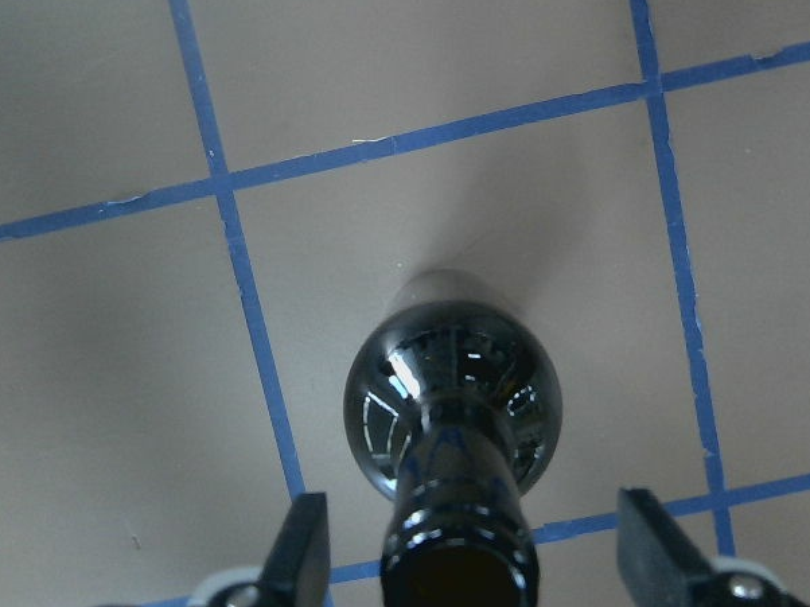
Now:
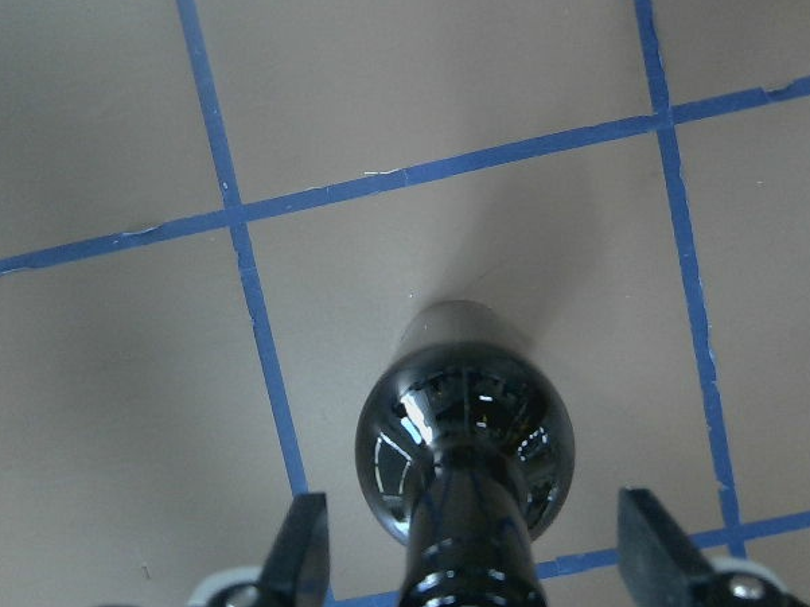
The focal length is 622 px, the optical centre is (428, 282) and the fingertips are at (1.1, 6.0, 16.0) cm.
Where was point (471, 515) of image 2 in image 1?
[458, 460]
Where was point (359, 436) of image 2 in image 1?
[347, 397]
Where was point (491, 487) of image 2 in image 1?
[479, 439]
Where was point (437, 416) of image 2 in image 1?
[425, 371]
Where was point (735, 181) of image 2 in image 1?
[723, 149]
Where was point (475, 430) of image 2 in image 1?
[463, 383]
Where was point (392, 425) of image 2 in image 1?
[379, 384]
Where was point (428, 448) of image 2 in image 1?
[415, 402]
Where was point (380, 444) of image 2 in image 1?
[368, 404]
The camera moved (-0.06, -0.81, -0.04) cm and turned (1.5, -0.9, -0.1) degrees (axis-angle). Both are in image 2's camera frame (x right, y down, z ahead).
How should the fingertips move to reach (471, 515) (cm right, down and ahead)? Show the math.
In image 1: (458, 460)
Lens distortion: small
With the camera's turn undone = (458, 460) rotated by (-1.5, 0.9, 0.1) degrees = (468, 478)
Shift in y = 478 - 515 = -37 px
Pixels from centre = 478 - 282 = 196 px
Depth = (focal length × move down - pixels from centre × move ahead) / shift = (622 × (-0.81) - 196 × (-0.04)) / (-37) = (-503.82 - (-7.84)) / (-37) = -495.98 / (-37) = 13.4 cm
Right of the camera = (x - centre x) × depth / focal length = (471 - 428) × 13.4 / 622 = 0.9 cm
Down from the camera = (y - centre y) × depth / focal length = (515 - 282) × 13.4 / 622 = 5.0 cm
Offset = (right, down, depth) - fingertips = (0.9, 5.0, 13.4) - (1.1, 6.0, 16.0) = (-0.2, -1.0, -2.6) cm
If I closed now, would that point be between the fingertips? maybe
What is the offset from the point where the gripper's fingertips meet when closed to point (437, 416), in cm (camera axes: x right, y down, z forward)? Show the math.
In image 1: (425, 371)
Lens distortion: small
With the camera's turn undone = (425, 371) rotated by (-1.5, 0.9, 0.1) degrees = (435, 388)
Shift in y = 388 - 416 = -28 px
Pixels from centre = 388 - 282 = 106 px
Depth = (focal length × move down - pixels from centre × move ahead) / shift = (622 × (-0.81) - 106 × (-0.04)) / (-28) = (-503.82 - (-4.24)) / (-28) = -499.58 / (-28) = 17.8 cm
Right of the camera = (x - centre x) × depth / focal length = (437 - 428) × 17.8 / 622 = 0.3 cm
Down from the camera = (y - centre y) × depth / focal length = (416 - 282) × 17.8 / 622 = 3.8 cm
Offset = (right, down, depth) - fingertips = (0.3, 3.8, 17.8) - (1.1, 6.0, 16.0) = (-0.8, -2.2, 1.8) cm
If I closed now, would that point be between the fingertips? no
